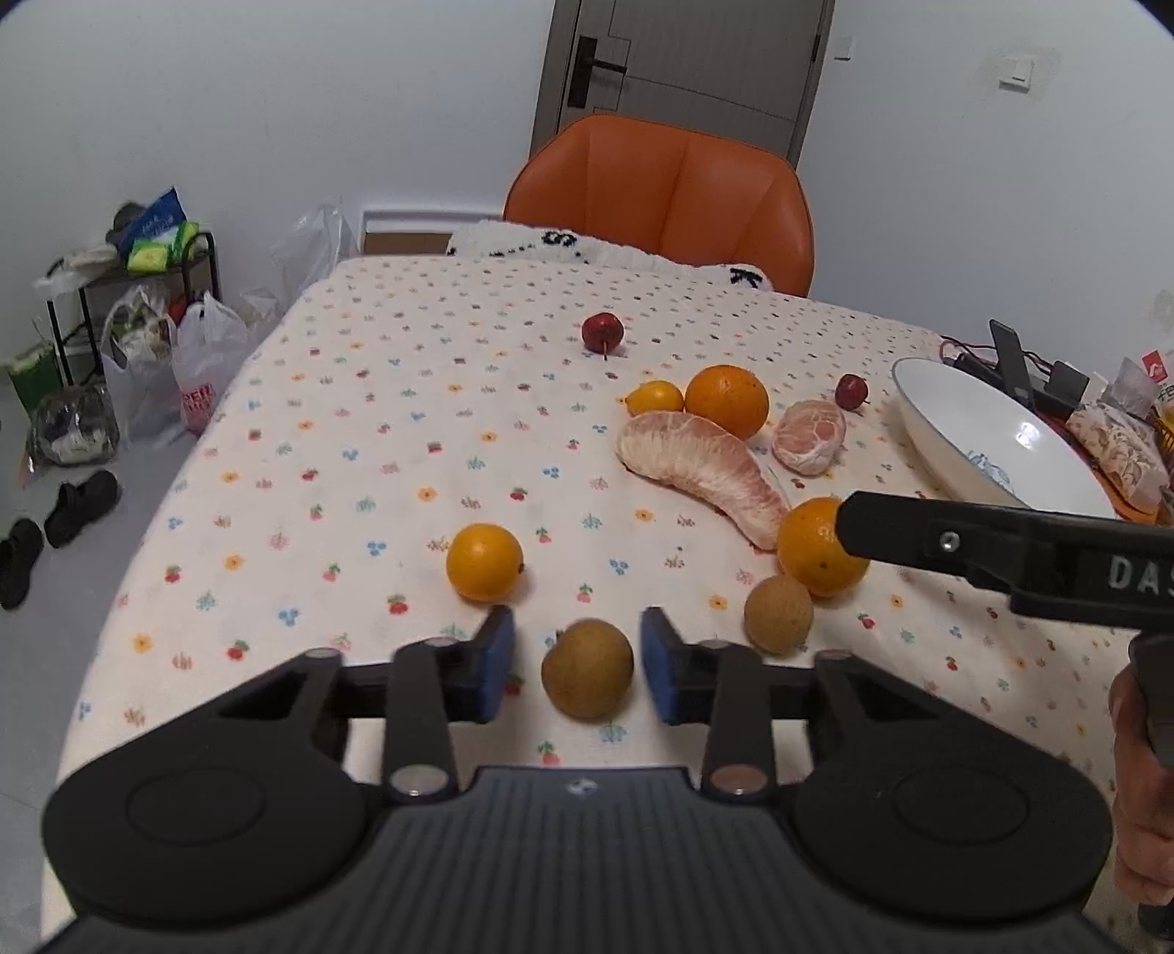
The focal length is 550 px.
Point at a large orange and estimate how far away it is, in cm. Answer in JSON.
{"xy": [727, 395], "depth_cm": 25.6}
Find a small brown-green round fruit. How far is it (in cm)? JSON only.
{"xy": [588, 664], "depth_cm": 14.3}
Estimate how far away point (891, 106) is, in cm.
105.6
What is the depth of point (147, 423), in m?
1.191
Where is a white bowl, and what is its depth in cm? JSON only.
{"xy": [984, 445], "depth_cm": 33.9}
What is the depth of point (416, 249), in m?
1.465
